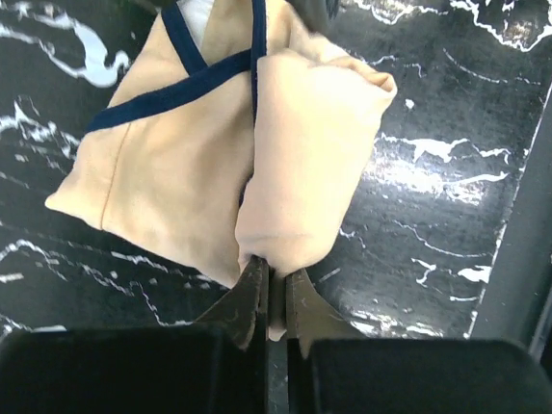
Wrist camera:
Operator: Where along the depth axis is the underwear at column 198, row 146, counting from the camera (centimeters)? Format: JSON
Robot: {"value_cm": 14.7}
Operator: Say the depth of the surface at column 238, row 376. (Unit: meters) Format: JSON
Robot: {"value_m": 0.045}
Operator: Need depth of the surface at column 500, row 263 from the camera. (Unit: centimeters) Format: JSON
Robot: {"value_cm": 16.6}
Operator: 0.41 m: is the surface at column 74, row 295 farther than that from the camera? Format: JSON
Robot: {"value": false}
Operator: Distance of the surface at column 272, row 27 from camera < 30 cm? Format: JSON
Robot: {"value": true}
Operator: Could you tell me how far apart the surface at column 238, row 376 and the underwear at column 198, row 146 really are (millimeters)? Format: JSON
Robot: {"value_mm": 114}
